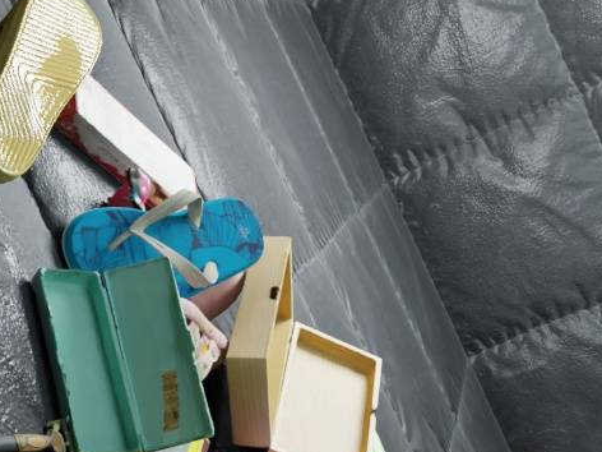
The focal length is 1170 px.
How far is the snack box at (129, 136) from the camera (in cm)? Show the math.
Edge pixels: (77, 89), (197, 190)
Physical size across the line of sight ≈ 18.4 cm
Apparent size = √((197 - 77)² + (190 - 89)²) = 157 px
Distance = focal length × physical size / apparent size = 1170 × 18.4 / 157 = 137.1 cm
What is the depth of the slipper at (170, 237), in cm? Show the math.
Edge pixels: (64, 259), (263, 241)
Physical size across the line of sight ≈ 21.1 cm
Apparent size = √((263 - 64)² + (259 - 241)²) = 200 px
Distance = focal length × physical size / apparent size = 1170 × 21.1 / 200 = 123.4 cm
